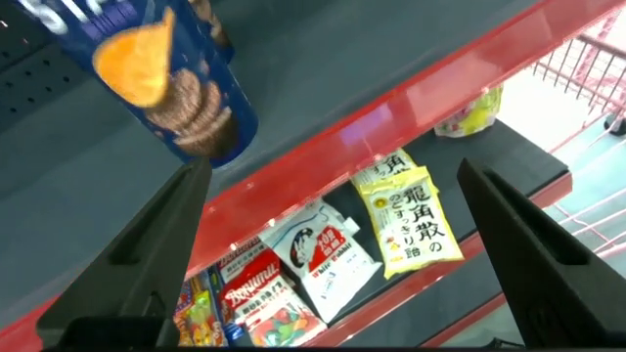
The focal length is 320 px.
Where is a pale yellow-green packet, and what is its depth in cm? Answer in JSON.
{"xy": [416, 239], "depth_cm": 55.9}
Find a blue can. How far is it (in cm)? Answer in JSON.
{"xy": [140, 42], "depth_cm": 15.3}
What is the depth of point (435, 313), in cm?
86.0
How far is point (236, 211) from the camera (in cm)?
22.5
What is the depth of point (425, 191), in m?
0.601
